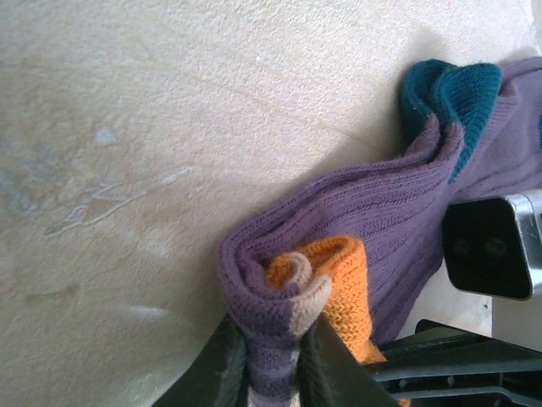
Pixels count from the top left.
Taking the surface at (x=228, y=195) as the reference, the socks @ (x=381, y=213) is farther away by two centimetres.
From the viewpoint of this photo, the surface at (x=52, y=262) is six centimetres away.
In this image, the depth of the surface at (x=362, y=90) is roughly eleven centimetres.
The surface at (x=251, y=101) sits nine centimetres from the camera.
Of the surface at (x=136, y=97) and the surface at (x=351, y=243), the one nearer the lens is the surface at (x=136, y=97).
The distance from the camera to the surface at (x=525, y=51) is twenty centimetres.
